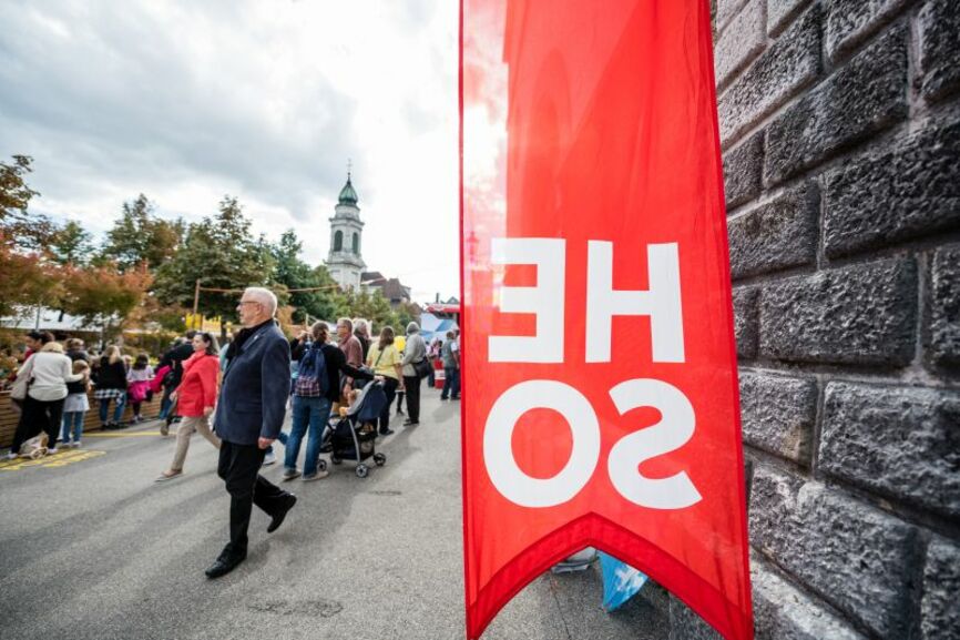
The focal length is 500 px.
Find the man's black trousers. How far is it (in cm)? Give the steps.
Position in the image: (245, 489)
Edges: (243, 445), (245, 550)
Size in pixels = √((245 − 243)² + (550 − 445)²) = 105 px
Actual size ≈ 68.1 cm
Distance from the camera = focal length × actual size ÷ size in pixels = 500 × 68.1 ÷ 105 = 324.3 cm
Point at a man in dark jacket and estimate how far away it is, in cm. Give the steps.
Position in the image: (251, 420)
Edges: (233, 569), (262, 290)
Size in pixels = √((262 − 233)² + (569 − 290)²) = 281 px
Actual size ≈ 182.1 cm
Distance from the camera = focal length × actual size ÷ size in pixels = 500 × 182.1 ÷ 281 = 324.0 cm
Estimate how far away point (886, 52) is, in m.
1.37
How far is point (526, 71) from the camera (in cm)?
140.1
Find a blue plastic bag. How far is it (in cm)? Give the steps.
Position in the image: (619, 581)
Edges: (612, 556), (621, 605)
Size in pixels = √((621 − 612)² + (605 − 556)²) = 50 px
Actual size ≈ 27.4 cm
Distance from the camera = focal length × actual size ÷ size in pixels = 500 × 27.4 ÷ 50 = 274.0 cm
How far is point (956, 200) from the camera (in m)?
1.23
